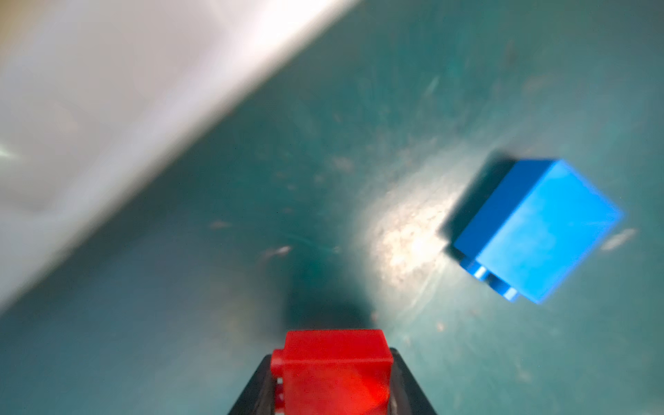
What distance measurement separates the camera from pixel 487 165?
9.2 centimetres

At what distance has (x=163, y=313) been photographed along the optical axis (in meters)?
0.11

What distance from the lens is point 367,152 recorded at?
0.09 metres

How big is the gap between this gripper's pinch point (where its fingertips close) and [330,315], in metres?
0.02

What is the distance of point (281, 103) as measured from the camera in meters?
0.09

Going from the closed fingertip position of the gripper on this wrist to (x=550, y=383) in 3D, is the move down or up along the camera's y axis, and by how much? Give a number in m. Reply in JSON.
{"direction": "down", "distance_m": 0.027}

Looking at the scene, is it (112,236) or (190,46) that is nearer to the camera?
(190,46)

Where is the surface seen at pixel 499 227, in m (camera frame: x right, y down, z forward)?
(0.063, 0.002, 0.085)

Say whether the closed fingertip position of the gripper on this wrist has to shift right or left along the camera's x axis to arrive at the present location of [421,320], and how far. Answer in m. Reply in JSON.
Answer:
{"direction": "right", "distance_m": 0.046}

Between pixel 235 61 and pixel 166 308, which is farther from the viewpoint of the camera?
pixel 166 308

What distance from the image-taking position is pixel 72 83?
0.08 metres

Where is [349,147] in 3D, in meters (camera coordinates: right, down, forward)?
(0.008, -0.027, 0.090)

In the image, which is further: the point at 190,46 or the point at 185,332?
the point at 185,332

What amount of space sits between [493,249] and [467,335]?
0.05 m

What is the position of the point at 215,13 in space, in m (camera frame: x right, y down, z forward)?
(-0.037, -0.064, 0.076)

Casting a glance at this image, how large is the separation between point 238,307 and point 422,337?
0.295 feet

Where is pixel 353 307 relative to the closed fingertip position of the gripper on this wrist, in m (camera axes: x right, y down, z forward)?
(0.013, -0.014, 0.015)

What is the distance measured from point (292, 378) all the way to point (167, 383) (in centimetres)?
8.8

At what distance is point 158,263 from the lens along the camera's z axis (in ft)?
0.34

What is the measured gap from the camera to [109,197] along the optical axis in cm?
9.3

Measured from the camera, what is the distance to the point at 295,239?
10.0 centimetres

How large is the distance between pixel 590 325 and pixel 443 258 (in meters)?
0.08

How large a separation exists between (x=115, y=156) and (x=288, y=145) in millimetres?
64

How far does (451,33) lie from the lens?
80 mm

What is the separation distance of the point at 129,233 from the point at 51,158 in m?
0.04
